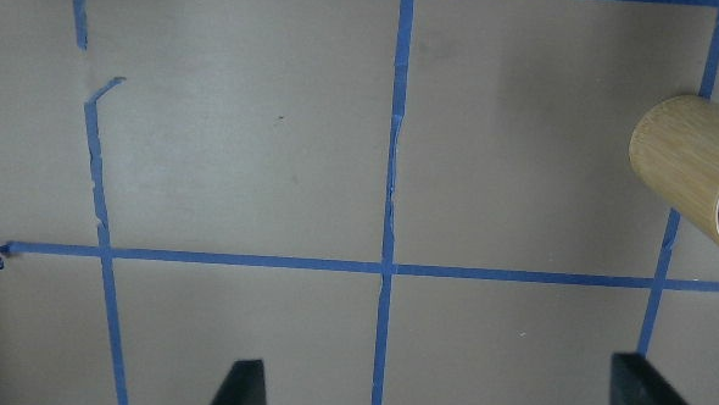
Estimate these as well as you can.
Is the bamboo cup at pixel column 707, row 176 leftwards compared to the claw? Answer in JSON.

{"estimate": false}

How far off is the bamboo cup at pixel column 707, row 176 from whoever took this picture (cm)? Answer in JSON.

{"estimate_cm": 34.4}

